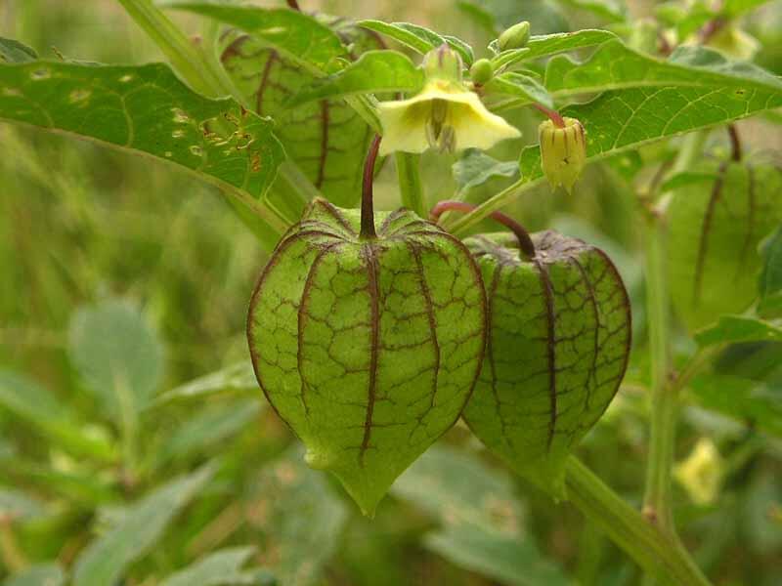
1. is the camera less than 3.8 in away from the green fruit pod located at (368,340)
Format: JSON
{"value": false}
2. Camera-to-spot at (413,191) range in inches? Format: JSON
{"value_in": 6.9}
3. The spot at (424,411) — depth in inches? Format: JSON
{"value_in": 6.3}
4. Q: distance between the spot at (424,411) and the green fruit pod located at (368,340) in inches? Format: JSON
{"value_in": 0.4}
